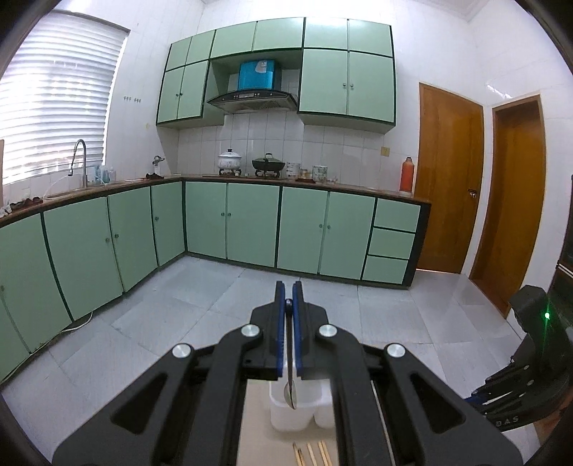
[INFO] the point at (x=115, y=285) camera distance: 3.8 ft
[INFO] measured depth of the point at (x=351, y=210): 5.3 ft
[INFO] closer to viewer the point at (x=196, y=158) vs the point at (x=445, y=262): The point at (x=445, y=262)
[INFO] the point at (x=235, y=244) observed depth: 6.3 ft
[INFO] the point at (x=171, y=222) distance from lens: 5.9 ft
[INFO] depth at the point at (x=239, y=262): 6.6 ft
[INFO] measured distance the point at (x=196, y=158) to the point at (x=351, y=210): 6.2 ft
